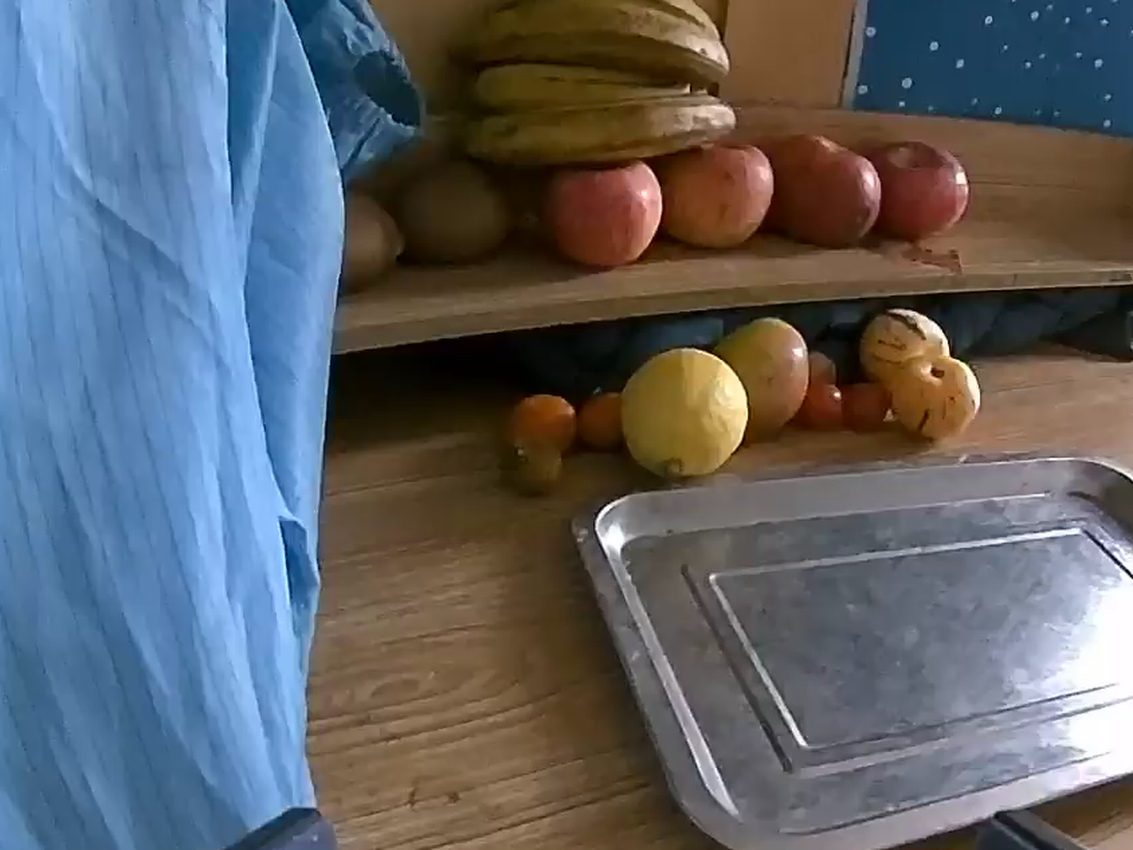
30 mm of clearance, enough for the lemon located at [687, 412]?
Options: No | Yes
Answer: No
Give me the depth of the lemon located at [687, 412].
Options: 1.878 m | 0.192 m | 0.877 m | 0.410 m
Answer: 0.410 m
